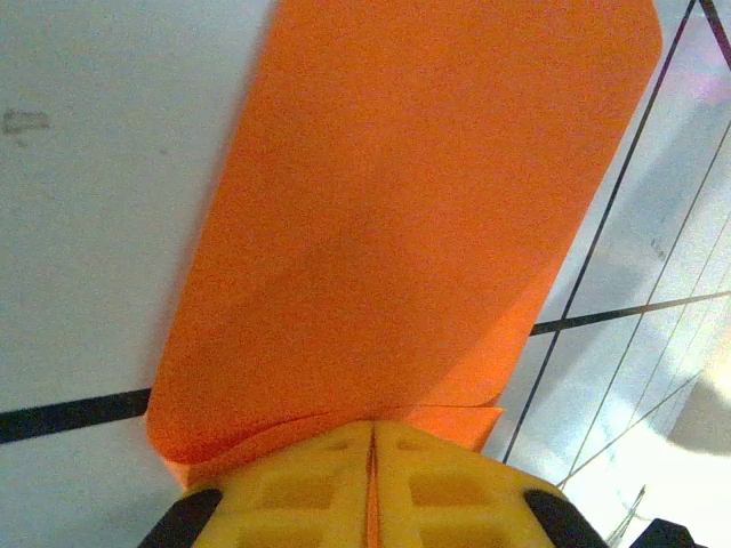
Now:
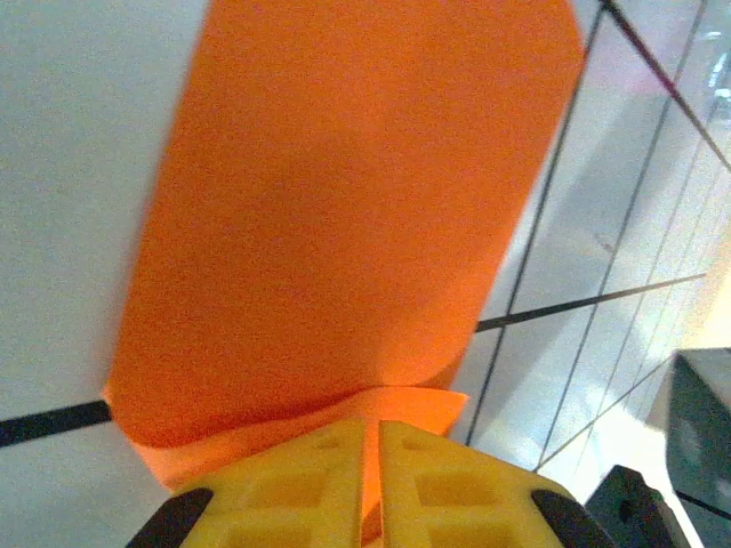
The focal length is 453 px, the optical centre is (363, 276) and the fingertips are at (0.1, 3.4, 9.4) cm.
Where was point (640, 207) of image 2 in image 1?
[698, 212]
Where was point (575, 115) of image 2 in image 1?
[650, 115]
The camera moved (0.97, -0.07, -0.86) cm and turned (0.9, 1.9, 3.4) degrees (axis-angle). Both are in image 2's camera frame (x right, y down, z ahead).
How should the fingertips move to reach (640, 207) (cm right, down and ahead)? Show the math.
Same point in image 1: (698, 212)
Lens distortion: small
Without the rotation = (698, 212) rotated by (-0.9, -1.9, -3.4) degrees = (671, 202)
Disparity in x = 671 - 640 = 31 px
Pixels from centre = 671 - 363 = 308 px
Depth = (focal length * move right - pixels from centre * move ahead) / disparity = (453 * 0.97 - 308 * (-0.86)) / 31 = (439.41 - (-264.88)) / 31 = 704.29 / 31 = 22.7 cm
Right of the camera = (x - centre x) * depth / focal length = (640 - 363) * 22.7 / 453 = 13.9 cm
Down from the camera = (y - centre y) * depth / focal length = (207 - 276) * 22.7 / 453 = -3.5 cm
From the fingertips = (right, down, depth) - fingertips = (13.9, -3.5, 22.7) - (0.1, 3.4, 9.4) = (13.8, -6.9, 13.3) cm
Between the fingers? no
